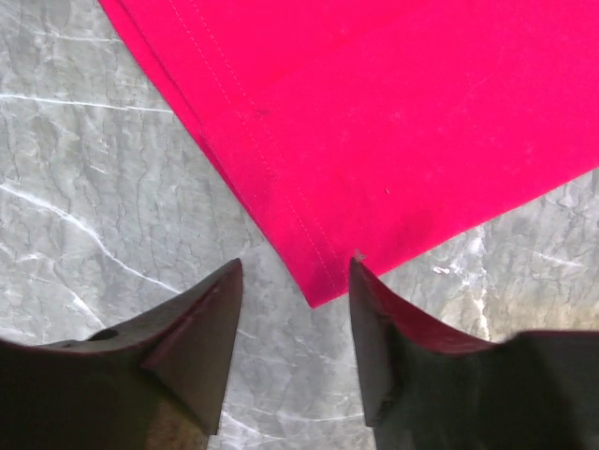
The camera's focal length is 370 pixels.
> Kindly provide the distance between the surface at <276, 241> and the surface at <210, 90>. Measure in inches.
2.6
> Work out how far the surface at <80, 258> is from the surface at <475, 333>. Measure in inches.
7.9
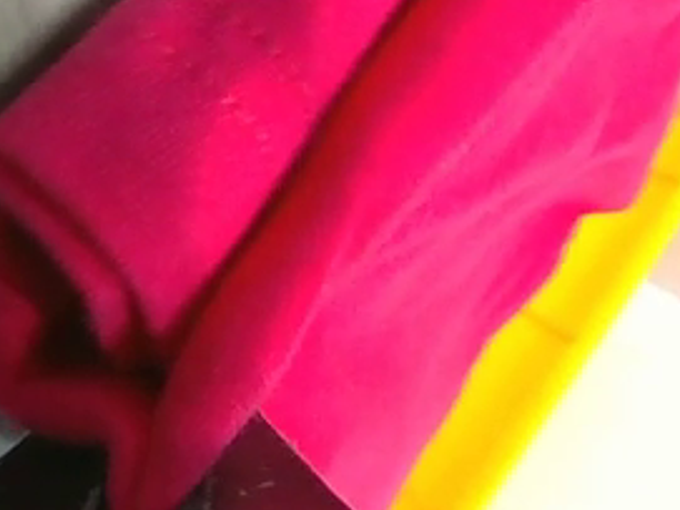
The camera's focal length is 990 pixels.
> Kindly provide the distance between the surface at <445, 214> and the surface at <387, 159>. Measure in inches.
2.7
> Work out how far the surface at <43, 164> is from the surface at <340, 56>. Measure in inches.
1.4
